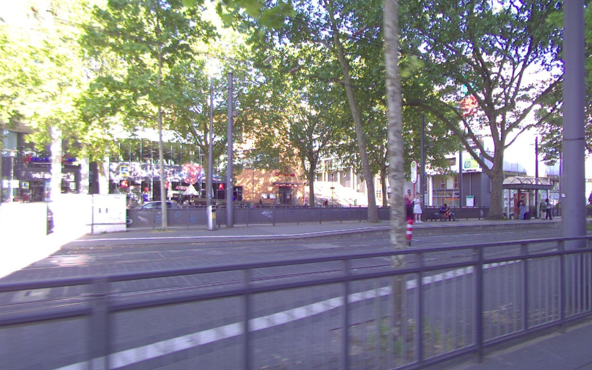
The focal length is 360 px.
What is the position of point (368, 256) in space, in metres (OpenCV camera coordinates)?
(1.85, 1.74, 9.15)

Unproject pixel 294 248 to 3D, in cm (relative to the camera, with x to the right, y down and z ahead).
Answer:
(-3, 179, 1068)

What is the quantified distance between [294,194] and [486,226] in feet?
144

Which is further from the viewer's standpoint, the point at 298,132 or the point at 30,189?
the point at 30,189

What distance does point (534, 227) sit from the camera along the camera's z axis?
63.6 feet

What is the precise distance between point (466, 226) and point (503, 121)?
10467 mm

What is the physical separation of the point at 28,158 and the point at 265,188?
32526mm

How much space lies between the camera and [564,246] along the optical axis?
3992mm

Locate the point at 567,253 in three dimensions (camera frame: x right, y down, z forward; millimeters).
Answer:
(3031, 730, 4029)

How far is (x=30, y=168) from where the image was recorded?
4624cm

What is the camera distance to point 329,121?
4349cm

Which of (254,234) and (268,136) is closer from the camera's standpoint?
(254,234)

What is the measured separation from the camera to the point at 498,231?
16.9 metres

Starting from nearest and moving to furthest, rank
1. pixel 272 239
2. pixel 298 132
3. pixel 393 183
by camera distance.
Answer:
pixel 393 183, pixel 272 239, pixel 298 132

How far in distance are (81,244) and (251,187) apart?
50.4 meters

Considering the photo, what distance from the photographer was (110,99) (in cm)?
1371

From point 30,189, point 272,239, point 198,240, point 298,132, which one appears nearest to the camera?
point 198,240

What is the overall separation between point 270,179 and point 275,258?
52009 millimetres

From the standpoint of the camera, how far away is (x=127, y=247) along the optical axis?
10.3m

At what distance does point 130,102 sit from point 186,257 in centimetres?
810

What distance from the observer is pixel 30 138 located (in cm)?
2941

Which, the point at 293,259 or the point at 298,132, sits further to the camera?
the point at 298,132

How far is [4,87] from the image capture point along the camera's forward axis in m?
22.9
